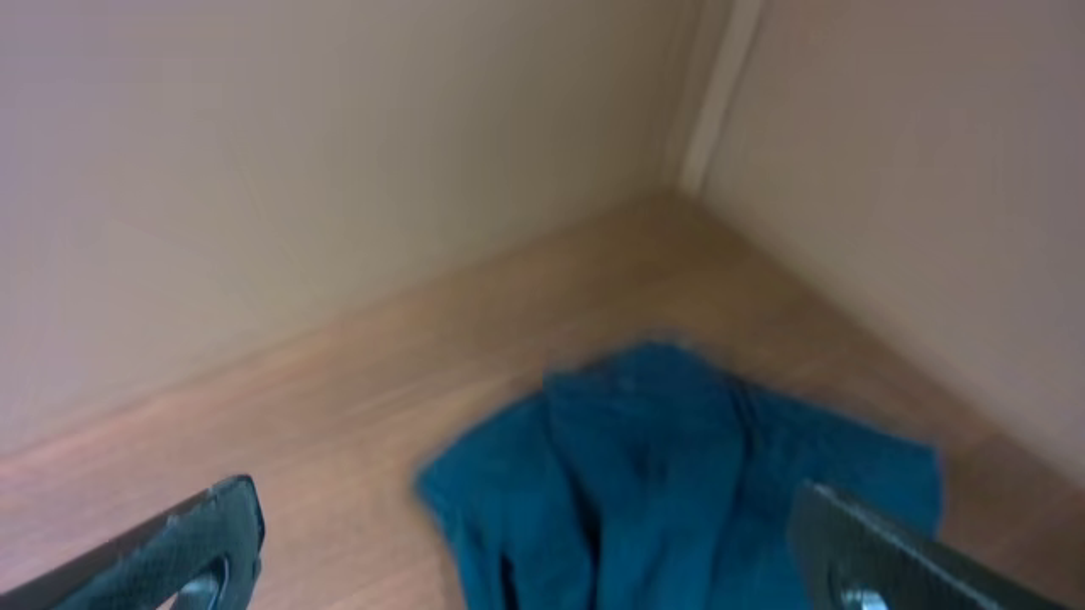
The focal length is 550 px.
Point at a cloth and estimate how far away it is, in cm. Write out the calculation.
Position in the image: (607, 497)
Opposite edges: (419, 476), (938, 476)
Size in pixels = 938 - 419 = 519 px
True size ≈ 38.2 cm
Depth = focal length × true size / size in pixels = 550 × 38.2 / 519 = 40.5 cm
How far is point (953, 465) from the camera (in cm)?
41.5
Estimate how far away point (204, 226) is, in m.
0.391
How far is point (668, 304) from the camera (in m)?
0.525
